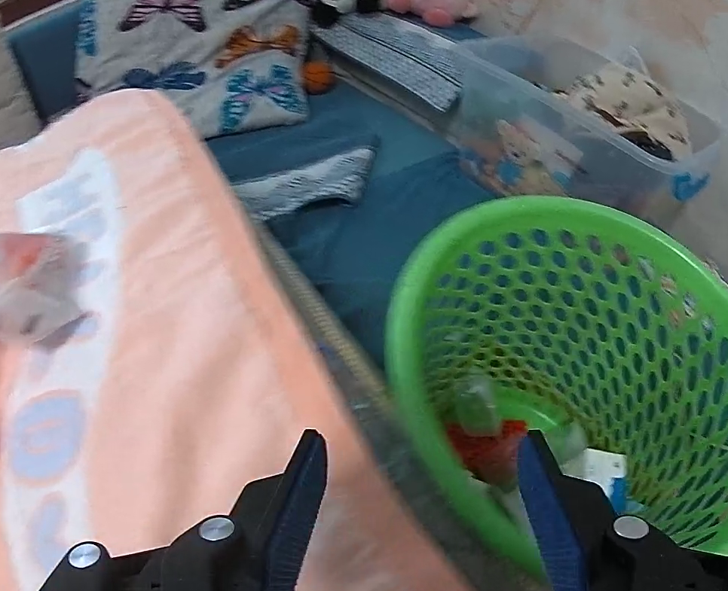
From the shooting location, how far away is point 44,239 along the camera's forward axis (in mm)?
243

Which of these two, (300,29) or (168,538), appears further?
(300,29)

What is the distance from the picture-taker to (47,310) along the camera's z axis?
0.225m

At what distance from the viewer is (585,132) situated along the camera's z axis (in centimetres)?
57.2

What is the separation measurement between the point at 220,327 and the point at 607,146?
1.830ft

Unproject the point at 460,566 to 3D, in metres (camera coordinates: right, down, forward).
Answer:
(0.038, 0.113, 0.167)

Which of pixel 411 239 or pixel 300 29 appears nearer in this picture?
pixel 411 239

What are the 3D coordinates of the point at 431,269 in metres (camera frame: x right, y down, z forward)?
(0.038, -0.015, 0.263)

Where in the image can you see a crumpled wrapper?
(13, 293)

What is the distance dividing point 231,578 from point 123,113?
1.578 ft

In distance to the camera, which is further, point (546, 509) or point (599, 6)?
point (599, 6)

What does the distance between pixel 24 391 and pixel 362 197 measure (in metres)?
0.654

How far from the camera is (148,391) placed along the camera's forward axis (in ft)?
0.701

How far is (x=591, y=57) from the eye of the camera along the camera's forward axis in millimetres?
761

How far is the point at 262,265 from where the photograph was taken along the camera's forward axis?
275 mm

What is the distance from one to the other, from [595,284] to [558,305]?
0.039 m

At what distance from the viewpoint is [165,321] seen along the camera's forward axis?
0.243 m

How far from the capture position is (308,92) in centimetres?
108.4
